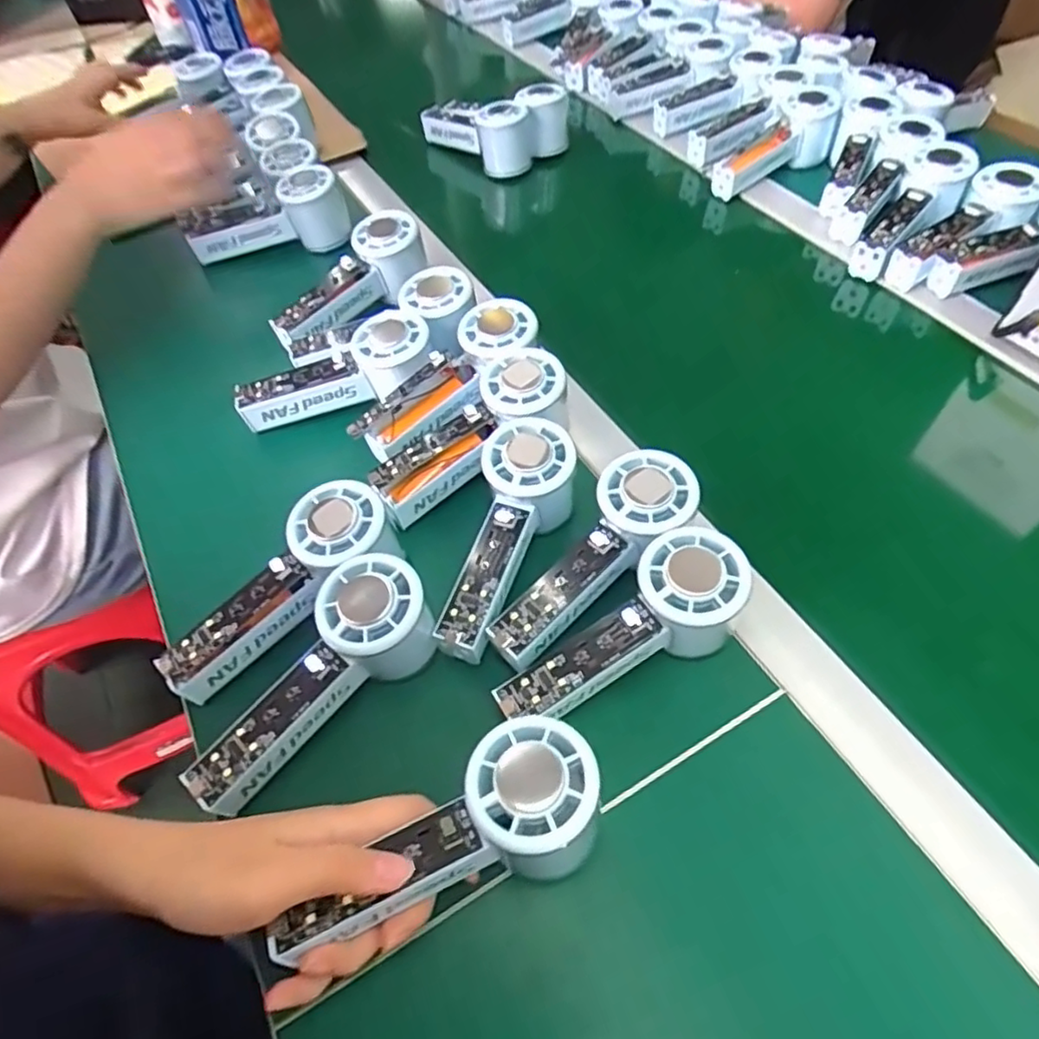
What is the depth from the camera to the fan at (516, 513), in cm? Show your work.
Opposite edges: (541, 418), (476, 664)
True size parallel to the image plane ~ 15.9 cm
Apparent size = sqrt((541 - 476)**2 + (664 - 418)**2) = 254 px
Focal length ~ 640 px
Distance from the camera = focal length * true size / apparent size = 640 * 15.9 / 254 = 40.1 cm
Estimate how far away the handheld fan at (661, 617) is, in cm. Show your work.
Opposite edges: (508, 719), (712, 529)
True size parallel to the image plane ~ 15.5 cm
Apparent size = sqrt((712 - 508)**2 + (719 - 529)**2) = 279 px
Distance from the camera = focal length * true size / apparent size = 640 * 15.5 / 279 = 35.6 cm
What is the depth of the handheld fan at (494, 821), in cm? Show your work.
Opposite edges: (286, 967), (564, 722)
True size parallel to the image plane ~ 16.6 cm
Apparent size = sqrt((564 - 286)**2 + (967 - 722)**2) = 371 px
Distance from the camera = focal length * true size / apparent size = 640 * 16.6 / 371 = 28.6 cm
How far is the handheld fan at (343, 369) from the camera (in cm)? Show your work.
Opposite edges: (243, 422), (428, 328)
True size parallel to the image plane ~ 15.5 cm
Apparent size = sqrt((428 - 243)**2 + (422 - 328)**2) = 208 px
Distance from the camera = focal length * true size / apparent size = 640 * 15.5 / 208 = 47.7 cm
